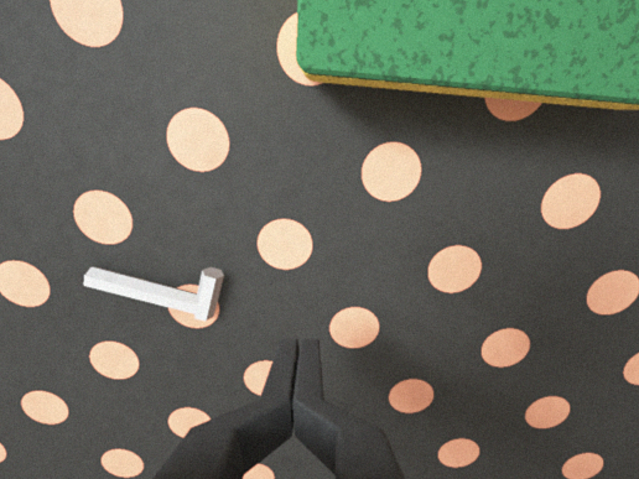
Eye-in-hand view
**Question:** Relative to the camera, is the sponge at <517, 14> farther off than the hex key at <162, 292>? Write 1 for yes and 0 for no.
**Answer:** 0

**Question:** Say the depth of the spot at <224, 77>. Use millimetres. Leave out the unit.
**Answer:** 109

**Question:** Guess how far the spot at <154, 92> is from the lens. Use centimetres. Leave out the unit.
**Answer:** 11.1

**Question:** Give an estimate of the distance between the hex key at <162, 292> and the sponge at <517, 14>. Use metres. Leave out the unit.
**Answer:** 0.147

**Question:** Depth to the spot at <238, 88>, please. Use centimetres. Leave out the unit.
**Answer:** 11.1

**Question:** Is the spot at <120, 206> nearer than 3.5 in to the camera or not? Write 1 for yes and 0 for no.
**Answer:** 0

